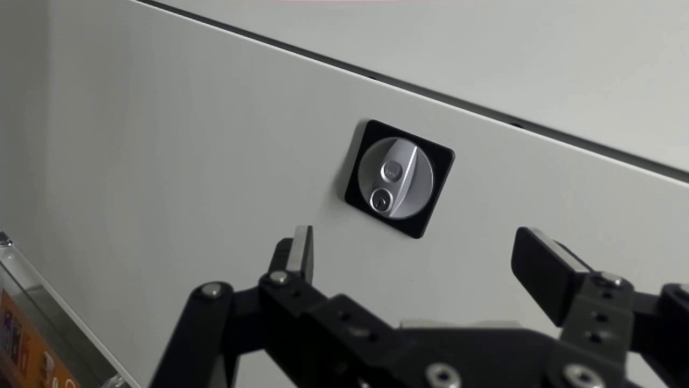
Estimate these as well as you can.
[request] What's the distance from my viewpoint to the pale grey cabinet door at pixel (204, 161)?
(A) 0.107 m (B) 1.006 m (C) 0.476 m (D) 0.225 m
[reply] (C) 0.476 m
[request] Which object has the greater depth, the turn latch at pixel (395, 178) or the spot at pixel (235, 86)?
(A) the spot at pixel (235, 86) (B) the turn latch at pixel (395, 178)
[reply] (A) the spot at pixel (235, 86)
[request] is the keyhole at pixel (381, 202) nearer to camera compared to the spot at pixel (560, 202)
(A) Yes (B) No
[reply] (B) No
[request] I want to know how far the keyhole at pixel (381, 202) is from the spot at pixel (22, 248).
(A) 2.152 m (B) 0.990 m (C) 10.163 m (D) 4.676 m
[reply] (B) 0.990 m
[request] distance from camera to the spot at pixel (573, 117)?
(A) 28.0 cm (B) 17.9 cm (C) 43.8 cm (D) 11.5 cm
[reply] (A) 28.0 cm
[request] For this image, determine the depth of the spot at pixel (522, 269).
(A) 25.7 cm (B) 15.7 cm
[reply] (B) 15.7 cm
